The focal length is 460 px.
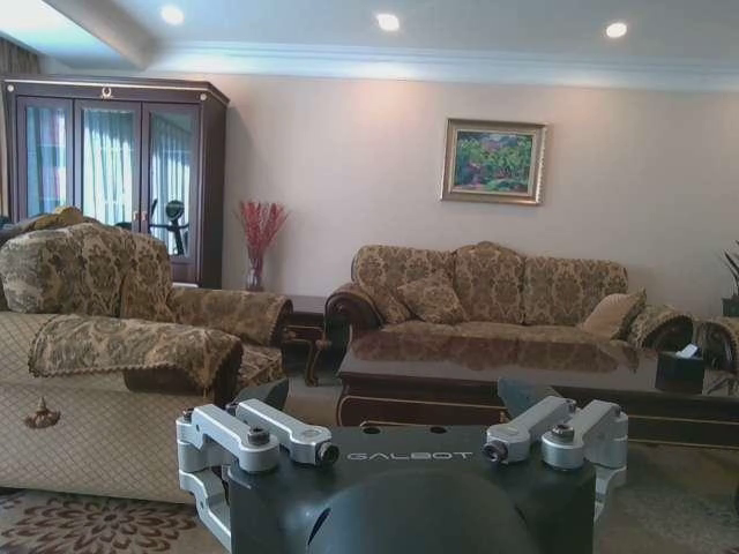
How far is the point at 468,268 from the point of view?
3422 mm

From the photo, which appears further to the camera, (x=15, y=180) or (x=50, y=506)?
(x=15, y=180)

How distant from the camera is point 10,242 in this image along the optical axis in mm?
1525

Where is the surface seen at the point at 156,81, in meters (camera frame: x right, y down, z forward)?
(-1.559, -1.469, 3.256)

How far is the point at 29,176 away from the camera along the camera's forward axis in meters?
3.48

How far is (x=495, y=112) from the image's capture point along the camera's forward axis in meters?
3.58

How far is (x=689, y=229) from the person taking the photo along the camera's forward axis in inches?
140.75

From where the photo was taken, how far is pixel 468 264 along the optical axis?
3428mm

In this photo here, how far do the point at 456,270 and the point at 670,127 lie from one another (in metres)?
2.03

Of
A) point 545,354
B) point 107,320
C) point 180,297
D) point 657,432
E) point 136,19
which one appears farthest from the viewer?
point 136,19

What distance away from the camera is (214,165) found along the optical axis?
349.7 cm

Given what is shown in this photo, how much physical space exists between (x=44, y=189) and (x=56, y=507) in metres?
2.84

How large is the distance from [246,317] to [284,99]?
2.15 m

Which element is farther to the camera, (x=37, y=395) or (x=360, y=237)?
(x=360, y=237)

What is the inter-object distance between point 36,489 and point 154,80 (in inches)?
109.16

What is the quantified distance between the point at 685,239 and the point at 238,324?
11.332 ft

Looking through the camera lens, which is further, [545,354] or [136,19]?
[136,19]

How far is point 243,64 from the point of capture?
363.8 centimetres

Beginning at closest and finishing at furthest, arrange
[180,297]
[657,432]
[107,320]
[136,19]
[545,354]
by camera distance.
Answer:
1. [107,320]
2. [657,432]
3. [545,354]
4. [180,297]
5. [136,19]

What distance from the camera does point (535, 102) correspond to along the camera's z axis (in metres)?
3.56

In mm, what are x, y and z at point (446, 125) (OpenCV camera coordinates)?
(583, -1263, 3596)

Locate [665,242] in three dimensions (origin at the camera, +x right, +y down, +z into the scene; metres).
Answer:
(2.326, -0.333, 3.593)

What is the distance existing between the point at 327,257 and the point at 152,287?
5.710ft
